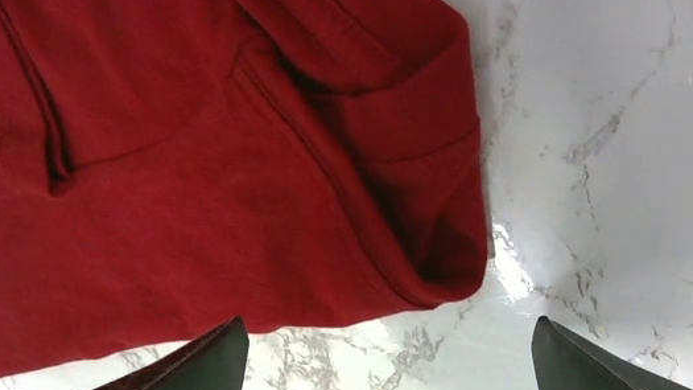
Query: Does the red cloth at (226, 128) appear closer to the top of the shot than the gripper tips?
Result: Yes.
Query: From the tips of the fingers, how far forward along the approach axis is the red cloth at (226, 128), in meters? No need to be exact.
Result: I'd say 0.05 m.
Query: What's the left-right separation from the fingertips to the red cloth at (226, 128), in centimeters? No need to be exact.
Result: 5 cm to the left, roughly.
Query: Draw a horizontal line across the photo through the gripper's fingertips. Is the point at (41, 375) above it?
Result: No.
